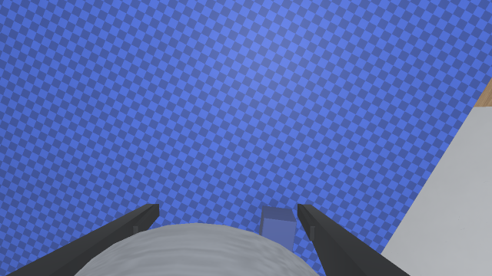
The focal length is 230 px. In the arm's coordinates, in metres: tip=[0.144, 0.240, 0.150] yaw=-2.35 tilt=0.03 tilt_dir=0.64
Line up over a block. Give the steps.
Block: pixel (278, 225)
Where the gripper would land: (242, 154)
Error right in the picture ≈ 0.047 m
Error up in the picture ≈ -0.082 m
Picture right, in the arm's axes = (cos(yaw), sin(yaw)) = (cos(-2.35), sin(-2.35)) = (-0.703, -0.711)
Picture up, in the arm's axes = (-sin(yaw), cos(yaw)) = (0.711, -0.703)
Move = error right × picture right + error up × picture up = 0.047 × (-0.703, -0.711) + (-0.082) × (0.711, -0.703) = (-0.091, 0.024) m
Goal = tip + move = (0.144, 0.240) + (-0.091, 0.024) = (0.053, 0.264) m
Length of the move = √((-0.091)² + 0.024²) = 0.094 m
Lined up before the move (within 0.02 m)? 0.094 ≥ 0.02, so no
